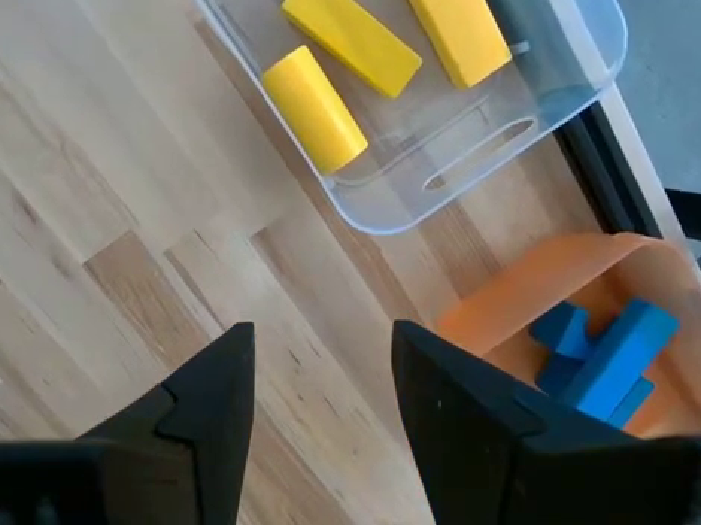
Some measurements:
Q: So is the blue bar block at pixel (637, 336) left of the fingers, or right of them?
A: right
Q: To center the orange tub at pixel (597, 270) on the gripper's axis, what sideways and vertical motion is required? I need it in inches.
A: 5.7 in to the right / 1.3 in down
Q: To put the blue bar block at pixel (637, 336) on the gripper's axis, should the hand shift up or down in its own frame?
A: down
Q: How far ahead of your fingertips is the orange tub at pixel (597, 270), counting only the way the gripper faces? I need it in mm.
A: approx. 125 mm
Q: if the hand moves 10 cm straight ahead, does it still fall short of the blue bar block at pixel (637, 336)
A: yes
